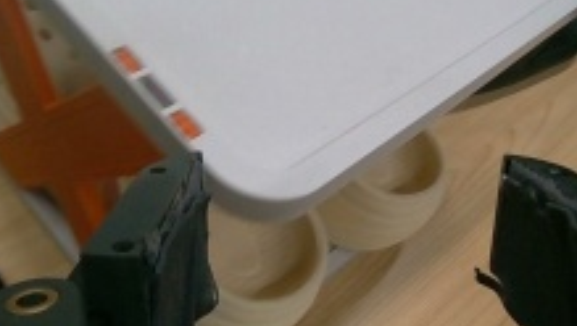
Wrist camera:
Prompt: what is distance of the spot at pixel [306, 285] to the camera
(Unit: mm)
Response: About 259 mm from the camera.

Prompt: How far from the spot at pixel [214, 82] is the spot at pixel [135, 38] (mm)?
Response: Looks like 27 mm.

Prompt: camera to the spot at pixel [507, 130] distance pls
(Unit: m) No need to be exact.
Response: Roughly 0.46 m.

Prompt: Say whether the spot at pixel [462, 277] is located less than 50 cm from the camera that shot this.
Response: yes

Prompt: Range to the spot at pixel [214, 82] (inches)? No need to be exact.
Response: About 7 in from the camera.

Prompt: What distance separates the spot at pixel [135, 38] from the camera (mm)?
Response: Approximately 170 mm.

